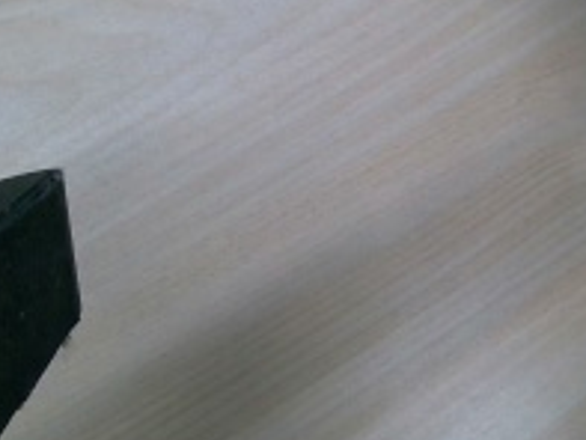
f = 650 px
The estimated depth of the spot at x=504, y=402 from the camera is 15.3 centimetres.
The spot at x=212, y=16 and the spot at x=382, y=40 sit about 4.5 centimetres from each other.
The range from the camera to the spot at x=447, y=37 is 17.3 centimetres.
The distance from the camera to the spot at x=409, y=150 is 16.4 centimetres.
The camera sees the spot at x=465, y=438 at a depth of 14.9 centimetres.
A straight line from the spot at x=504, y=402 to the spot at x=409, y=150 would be 6.6 centimetres long.
